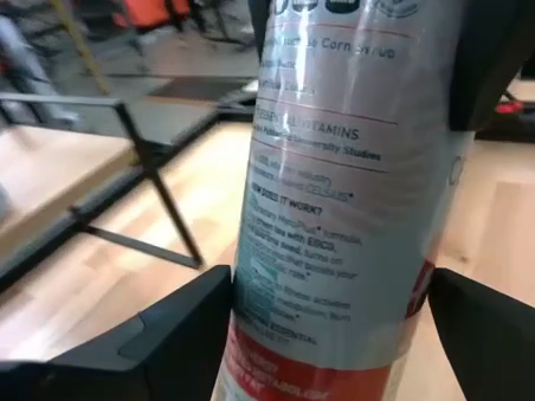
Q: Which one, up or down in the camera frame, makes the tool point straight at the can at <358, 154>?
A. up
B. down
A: A
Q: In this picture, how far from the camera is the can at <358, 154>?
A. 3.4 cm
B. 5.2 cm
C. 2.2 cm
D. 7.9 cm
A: D
